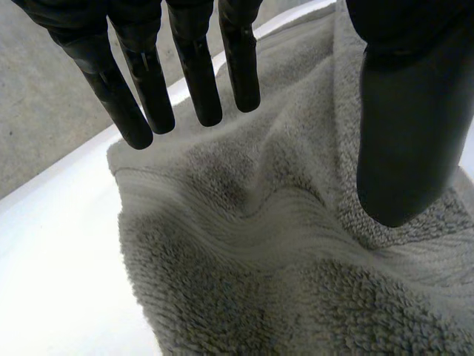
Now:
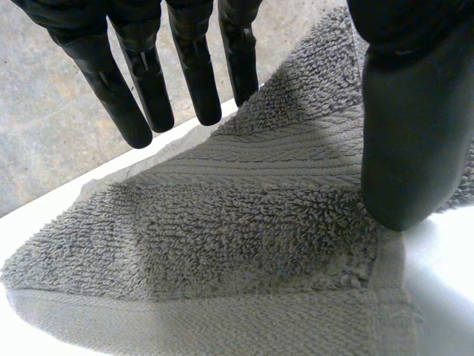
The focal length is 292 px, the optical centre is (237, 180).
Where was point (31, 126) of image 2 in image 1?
out of view
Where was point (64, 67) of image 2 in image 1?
out of view
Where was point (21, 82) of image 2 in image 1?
out of view
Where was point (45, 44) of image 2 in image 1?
out of view
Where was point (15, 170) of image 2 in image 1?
out of view
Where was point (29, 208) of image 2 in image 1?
out of view
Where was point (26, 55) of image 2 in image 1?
out of view
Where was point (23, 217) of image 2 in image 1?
out of view
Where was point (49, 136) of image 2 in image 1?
out of view
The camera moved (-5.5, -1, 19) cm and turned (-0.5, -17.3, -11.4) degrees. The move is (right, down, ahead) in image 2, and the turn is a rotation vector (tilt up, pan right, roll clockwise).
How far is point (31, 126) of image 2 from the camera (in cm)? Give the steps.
Same point in image 1: out of view, so can't triangulate
Estimated depth ≈ 51.1 cm
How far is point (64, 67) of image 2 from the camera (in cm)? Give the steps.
Same point in image 1: out of view, so can't triangulate
Estimated depth ≈ 50.1 cm
